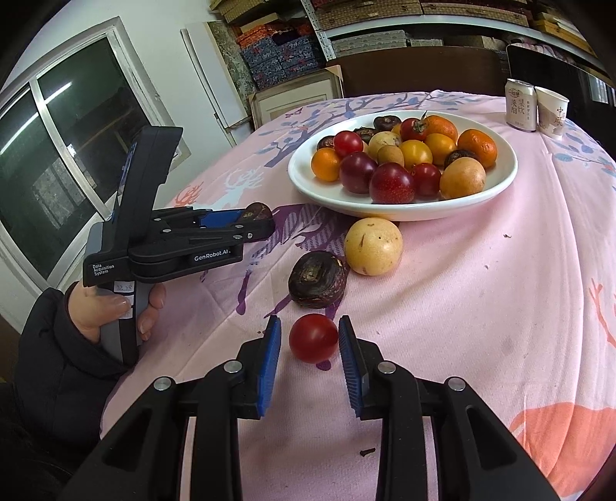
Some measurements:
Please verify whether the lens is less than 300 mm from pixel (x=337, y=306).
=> Yes.
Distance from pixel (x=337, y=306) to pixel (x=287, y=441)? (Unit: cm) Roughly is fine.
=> Roughly 9 cm.
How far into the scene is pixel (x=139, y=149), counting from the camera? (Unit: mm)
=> Roughly 103 mm.
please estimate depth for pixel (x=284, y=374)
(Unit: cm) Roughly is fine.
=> Roughly 14 cm.
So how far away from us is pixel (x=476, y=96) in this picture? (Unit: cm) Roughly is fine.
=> Roughly 36 cm.
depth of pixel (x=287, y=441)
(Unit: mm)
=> Roughly 104 mm.
